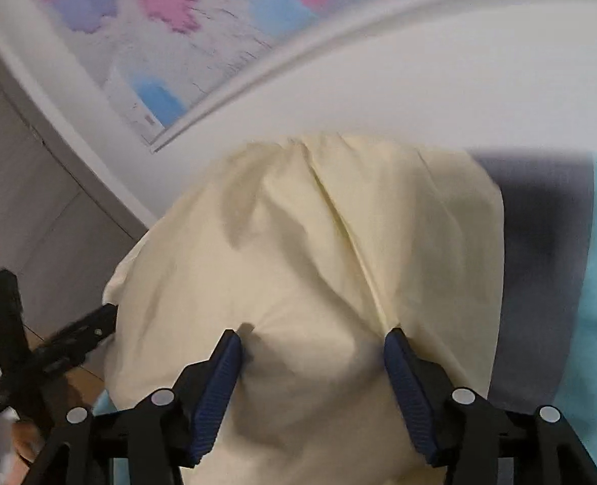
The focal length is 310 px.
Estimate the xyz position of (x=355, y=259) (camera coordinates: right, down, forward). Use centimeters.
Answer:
(2.2, 0.6, 11.9)

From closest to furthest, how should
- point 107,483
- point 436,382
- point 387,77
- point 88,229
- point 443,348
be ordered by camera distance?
1. point 107,483
2. point 436,382
3. point 443,348
4. point 387,77
5. point 88,229

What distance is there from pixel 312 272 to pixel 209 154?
32.0 centimetres

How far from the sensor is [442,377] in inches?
3.00

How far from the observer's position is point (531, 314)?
4.34 inches

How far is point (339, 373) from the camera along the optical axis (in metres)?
0.102

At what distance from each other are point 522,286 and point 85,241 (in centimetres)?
137.9

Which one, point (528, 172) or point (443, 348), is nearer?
point (443, 348)

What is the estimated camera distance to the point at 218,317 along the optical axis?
0.432 feet

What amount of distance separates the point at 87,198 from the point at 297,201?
1.301 metres

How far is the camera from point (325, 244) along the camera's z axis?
0.124 metres

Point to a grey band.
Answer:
(545, 236)

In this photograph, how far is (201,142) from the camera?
0.372 meters

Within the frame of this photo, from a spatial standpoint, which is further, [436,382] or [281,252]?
[281,252]

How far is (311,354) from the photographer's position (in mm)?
106

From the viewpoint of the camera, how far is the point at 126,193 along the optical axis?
1.123 meters

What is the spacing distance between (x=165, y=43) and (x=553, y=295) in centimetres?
35.6

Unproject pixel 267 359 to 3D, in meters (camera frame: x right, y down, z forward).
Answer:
(-0.012, 0.044, 0.112)
